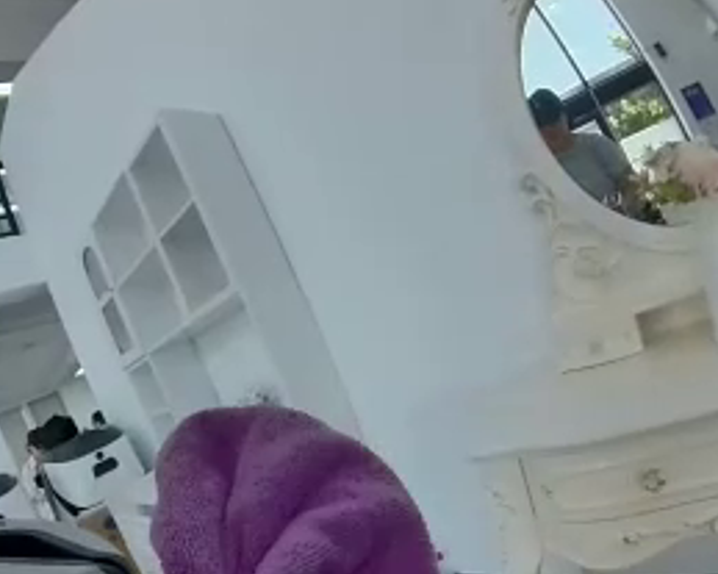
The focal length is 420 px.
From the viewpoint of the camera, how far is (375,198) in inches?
48.04

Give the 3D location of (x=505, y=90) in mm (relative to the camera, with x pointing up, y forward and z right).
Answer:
(444, 966, 339)

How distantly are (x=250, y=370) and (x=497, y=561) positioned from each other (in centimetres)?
112.4

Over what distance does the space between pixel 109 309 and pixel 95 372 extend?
3.870 feet

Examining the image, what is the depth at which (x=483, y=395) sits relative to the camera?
1.140 metres

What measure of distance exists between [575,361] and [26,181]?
352.3 cm

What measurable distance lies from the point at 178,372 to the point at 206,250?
0.607 metres

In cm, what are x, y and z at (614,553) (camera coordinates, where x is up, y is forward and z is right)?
(-38.6, 56.8, 43.4)

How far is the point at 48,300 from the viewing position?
3.128m

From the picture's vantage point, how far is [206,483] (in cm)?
10.2

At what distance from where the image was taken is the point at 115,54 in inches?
67.01

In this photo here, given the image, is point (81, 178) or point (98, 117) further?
point (81, 178)

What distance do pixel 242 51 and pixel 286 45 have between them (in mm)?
191

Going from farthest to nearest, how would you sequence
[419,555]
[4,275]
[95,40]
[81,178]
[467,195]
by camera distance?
1. [4,275]
2. [81,178]
3. [95,40]
4. [467,195]
5. [419,555]

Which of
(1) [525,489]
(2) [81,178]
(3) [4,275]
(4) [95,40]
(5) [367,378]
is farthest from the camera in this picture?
(3) [4,275]

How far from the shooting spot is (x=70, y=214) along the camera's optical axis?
223.1cm

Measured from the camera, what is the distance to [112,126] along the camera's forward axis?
1.804 meters

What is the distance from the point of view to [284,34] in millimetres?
1263

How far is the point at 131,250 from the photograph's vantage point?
161.8cm

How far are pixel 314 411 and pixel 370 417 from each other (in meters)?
0.210

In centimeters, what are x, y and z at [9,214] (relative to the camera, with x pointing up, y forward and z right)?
(79.0, 284.2, -288.7)

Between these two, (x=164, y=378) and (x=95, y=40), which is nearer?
(x=164, y=378)
